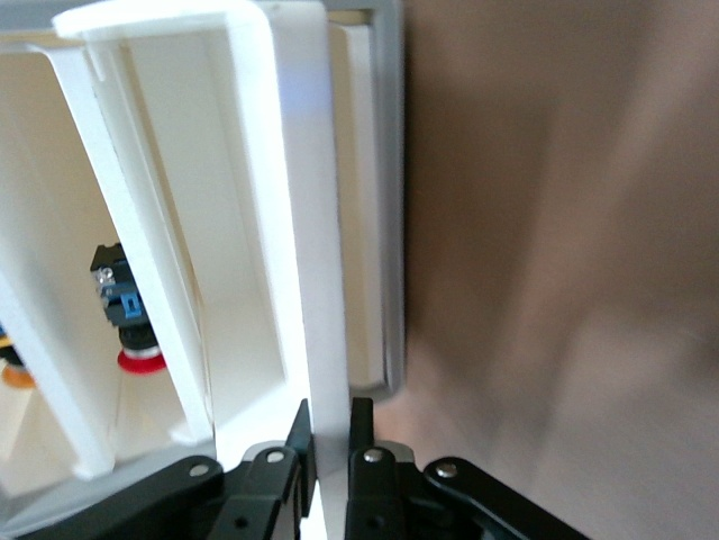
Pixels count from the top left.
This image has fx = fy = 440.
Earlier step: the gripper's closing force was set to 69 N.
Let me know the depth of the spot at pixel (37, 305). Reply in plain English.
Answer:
Maybe 23.1 centimeters.
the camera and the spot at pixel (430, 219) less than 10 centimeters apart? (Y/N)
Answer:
N
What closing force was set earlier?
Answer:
The closing force was set to 69 N.
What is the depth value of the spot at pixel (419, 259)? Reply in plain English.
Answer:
The camera is 27.3 centimeters from the spot at pixel (419, 259).
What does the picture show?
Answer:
A black gripper is at a white divided container holding a black switch-like part with a red cap and part of another with an orange cap.
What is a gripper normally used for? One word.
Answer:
Grasping
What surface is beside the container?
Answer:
It is a plain, blurry brownish surface with soft shadows.
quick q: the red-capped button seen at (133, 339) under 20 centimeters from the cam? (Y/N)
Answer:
N
